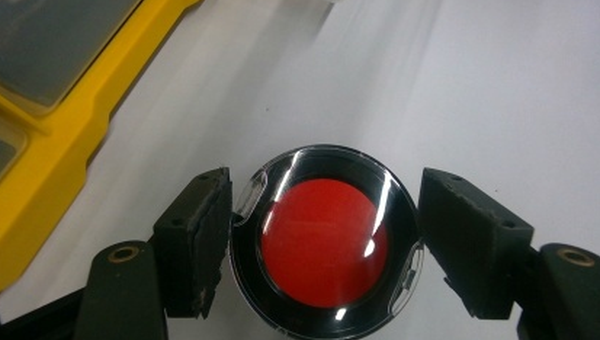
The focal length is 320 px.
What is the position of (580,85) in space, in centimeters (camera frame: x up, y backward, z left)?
(5.2, -19.3, -17.2)

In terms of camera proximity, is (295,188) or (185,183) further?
(185,183)

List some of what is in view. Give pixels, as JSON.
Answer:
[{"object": "clear case", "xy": [324, 240]}]

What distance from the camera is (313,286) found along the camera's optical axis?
0.08 meters

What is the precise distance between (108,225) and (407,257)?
0.446 feet

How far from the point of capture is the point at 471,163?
0.17 metres

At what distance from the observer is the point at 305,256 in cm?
8.6

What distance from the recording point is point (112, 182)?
0.510 ft

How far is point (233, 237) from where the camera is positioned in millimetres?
87

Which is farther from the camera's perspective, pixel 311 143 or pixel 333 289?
pixel 311 143

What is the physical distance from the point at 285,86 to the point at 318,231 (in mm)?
114

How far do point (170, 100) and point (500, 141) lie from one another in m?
0.18

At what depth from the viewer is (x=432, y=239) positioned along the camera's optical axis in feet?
0.29

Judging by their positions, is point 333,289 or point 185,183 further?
point 185,183

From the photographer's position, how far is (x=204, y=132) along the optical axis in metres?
0.17

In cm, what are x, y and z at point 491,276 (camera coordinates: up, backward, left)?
(-2.3, -6.7, -4.1)

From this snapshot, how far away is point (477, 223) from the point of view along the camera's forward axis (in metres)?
0.07

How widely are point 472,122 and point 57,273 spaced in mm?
224
